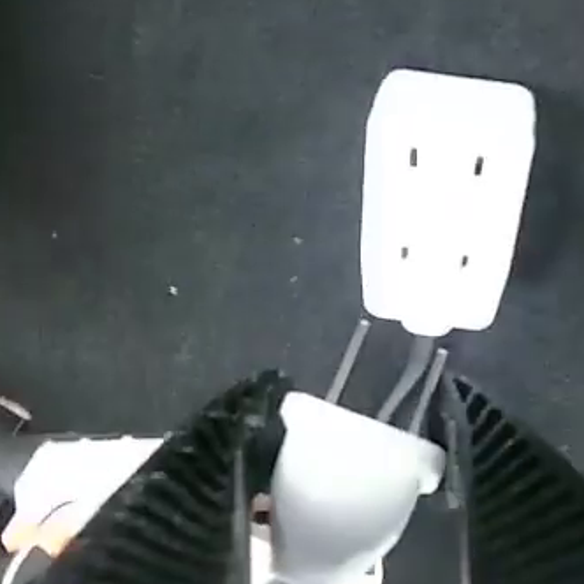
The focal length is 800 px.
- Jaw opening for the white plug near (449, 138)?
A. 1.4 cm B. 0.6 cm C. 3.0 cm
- C.
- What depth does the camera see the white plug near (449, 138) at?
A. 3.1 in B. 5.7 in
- B.
